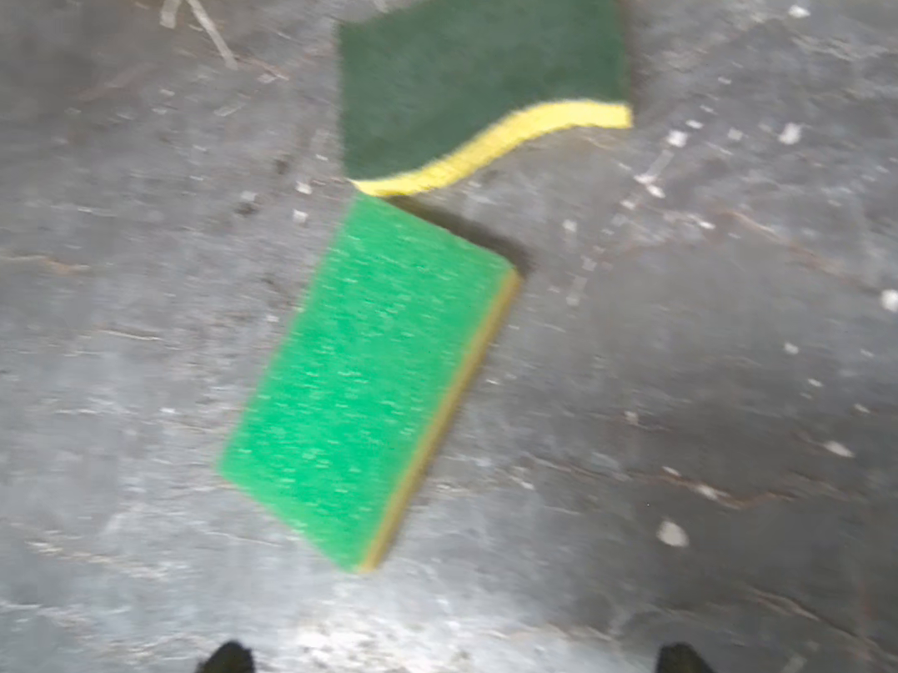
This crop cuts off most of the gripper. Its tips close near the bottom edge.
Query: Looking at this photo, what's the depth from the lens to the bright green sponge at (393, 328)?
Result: 202 mm.
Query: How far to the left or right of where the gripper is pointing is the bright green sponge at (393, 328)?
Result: 20 mm left.
